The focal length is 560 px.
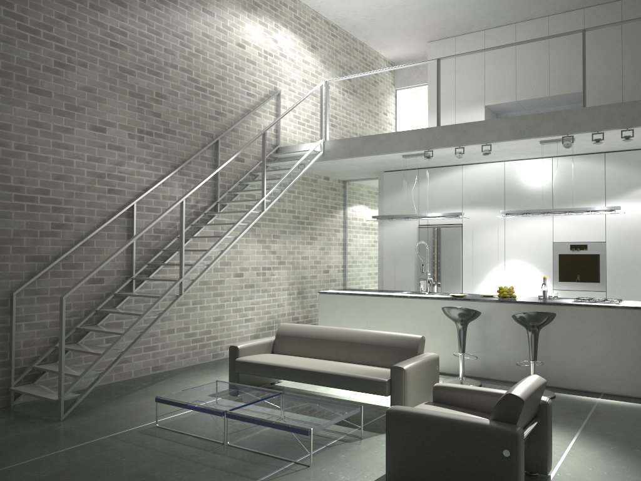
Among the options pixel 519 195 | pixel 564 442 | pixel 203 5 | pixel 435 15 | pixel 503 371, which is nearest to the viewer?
pixel 564 442

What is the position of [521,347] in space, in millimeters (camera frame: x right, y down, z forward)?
(2389, 1275, 6590)

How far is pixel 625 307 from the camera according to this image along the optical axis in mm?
6008

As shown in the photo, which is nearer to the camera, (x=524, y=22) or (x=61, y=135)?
(x=61, y=135)

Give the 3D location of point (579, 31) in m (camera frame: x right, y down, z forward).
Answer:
(3.13, -2.53, 6.70)

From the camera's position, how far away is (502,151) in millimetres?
7921

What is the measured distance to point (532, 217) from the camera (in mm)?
8381

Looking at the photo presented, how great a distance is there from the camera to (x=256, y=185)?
8751mm

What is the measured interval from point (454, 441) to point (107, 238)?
4745 millimetres

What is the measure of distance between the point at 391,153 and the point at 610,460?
5.03 meters

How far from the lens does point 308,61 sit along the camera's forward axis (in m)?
10.0

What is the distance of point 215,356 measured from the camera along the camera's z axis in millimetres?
7958

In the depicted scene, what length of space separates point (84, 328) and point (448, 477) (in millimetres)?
4289

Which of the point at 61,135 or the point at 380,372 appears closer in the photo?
the point at 380,372

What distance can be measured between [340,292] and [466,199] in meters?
2.68

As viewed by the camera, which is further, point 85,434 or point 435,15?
point 435,15

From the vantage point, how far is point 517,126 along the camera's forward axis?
7.07 meters

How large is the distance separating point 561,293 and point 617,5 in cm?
540

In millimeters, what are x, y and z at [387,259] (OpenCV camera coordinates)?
(1175, 333, 9696)

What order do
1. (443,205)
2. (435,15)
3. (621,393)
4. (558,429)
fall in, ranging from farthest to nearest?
(435,15)
(443,205)
(621,393)
(558,429)

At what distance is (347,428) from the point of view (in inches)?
191

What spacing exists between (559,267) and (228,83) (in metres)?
5.59

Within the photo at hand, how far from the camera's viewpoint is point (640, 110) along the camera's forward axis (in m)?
6.33
